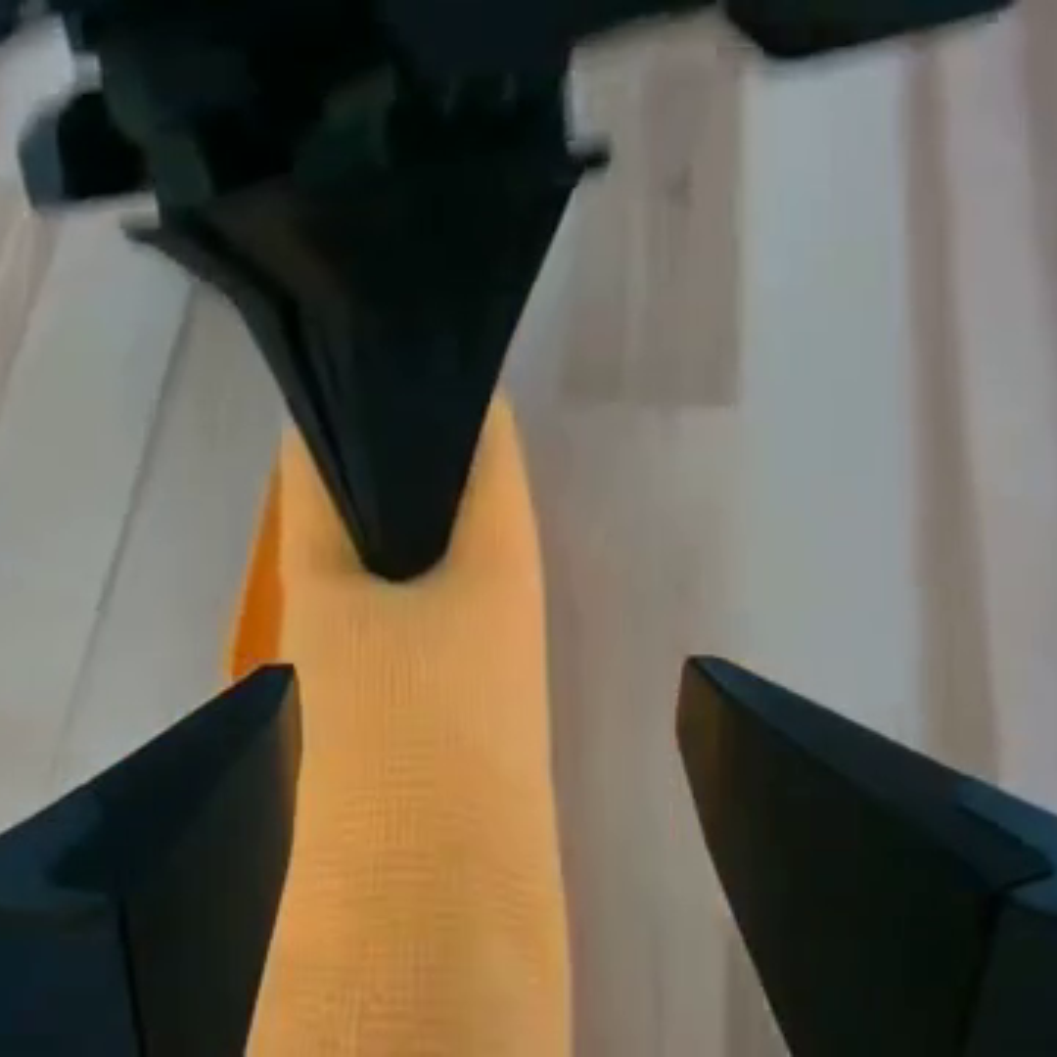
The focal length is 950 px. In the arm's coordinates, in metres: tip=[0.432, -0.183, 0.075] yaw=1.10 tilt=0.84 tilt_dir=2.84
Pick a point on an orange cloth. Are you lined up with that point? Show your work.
Orange cloth: pixel (456, 644)
Where the gripper would land if it went straight down: (524, 825)
Error right in the picture ≈ -0.009 m
Error up in the picture ≈ 0.027 m
Picture right, in the arm's axes = (cos(yaw), sin(yaw)) = (cos(1.10), sin(1.10)) = (0.454, 0.891)
Picture up, in the arm's axes = (-sin(yaw), cos(yaw)) = (-0.891, 0.454)
Move = error right * picture right + error up * picture up = -0.009 * (0.454, 0.891) + 0.027 * (-0.891, 0.454) = (-0.028, 0.004) m
Goal = tip + move = (0.432, -0.183) + (-0.028, 0.004) = (0.404, -0.179) m
Distance to move = sqrt((-0.028)^2 + 0.004^2) = 0.028 m
Lined up (within 0.02 m)? 0.028 >= 0.02, so no
